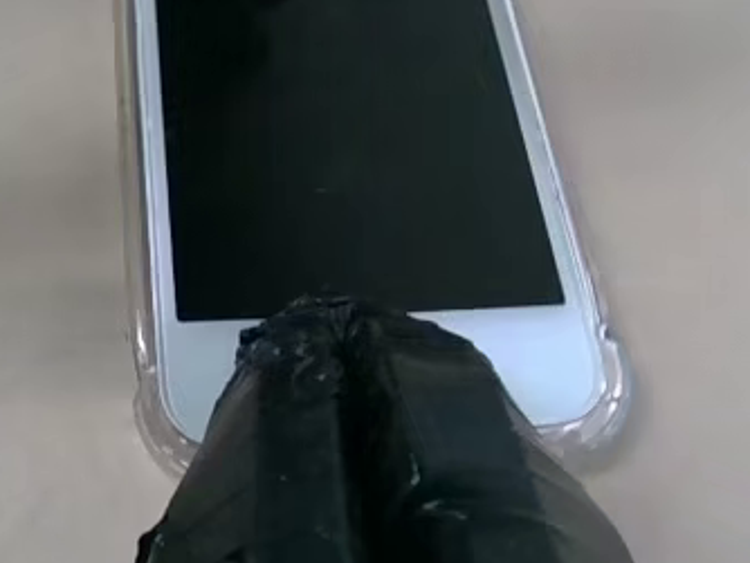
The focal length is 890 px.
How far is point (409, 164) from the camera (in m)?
0.122
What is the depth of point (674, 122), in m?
0.128
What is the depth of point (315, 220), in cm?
11.8
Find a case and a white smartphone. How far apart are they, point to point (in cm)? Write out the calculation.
Case: at (580, 442), depth ≈ 10.9 cm
White smartphone: at (340, 137), depth ≈ 12.3 cm
Difference in the image plane ≈ 4.9 cm
Depth difference = 12.3 - 10.9 = 1.4 cm
Total distance = sqrt(difference in the image plane^2 + depth difference^2) = sqrt(4.9^2 + 1.4^2) = 5.1 cm
